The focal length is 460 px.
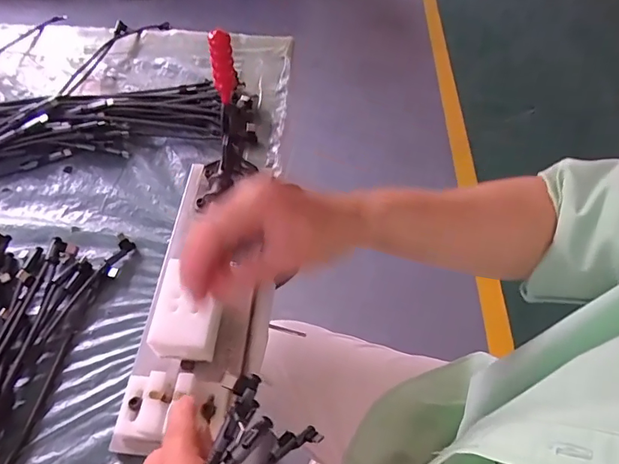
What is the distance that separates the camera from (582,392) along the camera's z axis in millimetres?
224

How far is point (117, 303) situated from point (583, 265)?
357 mm

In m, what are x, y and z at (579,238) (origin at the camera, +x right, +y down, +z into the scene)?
(0.189, 0.005, 0.322)

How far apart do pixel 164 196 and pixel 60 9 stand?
6.715 ft

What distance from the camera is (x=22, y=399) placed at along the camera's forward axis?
13.39 inches

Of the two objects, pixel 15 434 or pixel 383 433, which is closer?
pixel 15 434

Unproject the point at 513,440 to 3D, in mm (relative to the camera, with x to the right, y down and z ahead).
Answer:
(95, 97, 215)

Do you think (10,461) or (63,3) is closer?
(10,461)

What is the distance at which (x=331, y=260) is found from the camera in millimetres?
299

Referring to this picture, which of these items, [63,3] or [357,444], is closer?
[357,444]

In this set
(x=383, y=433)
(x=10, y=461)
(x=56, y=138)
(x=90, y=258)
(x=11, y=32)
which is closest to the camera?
(x=10, y=461)

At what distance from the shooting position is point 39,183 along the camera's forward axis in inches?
17.42

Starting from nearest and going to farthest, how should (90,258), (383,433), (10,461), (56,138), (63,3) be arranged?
(10,461)
(90,258)
(56,138)
(383,433)
(63,3)

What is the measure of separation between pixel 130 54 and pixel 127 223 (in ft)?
0.81

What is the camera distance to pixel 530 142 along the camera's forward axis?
174.4cm

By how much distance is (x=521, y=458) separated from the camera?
202 millimetres

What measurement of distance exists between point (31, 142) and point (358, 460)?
18.67 inches

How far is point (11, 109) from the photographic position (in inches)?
18.36

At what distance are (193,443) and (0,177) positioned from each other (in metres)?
0.36

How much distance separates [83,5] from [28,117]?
1.92m

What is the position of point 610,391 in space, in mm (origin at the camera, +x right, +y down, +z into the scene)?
(138, 73, 211)

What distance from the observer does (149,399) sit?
0.988 feet

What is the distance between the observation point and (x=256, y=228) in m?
0.27
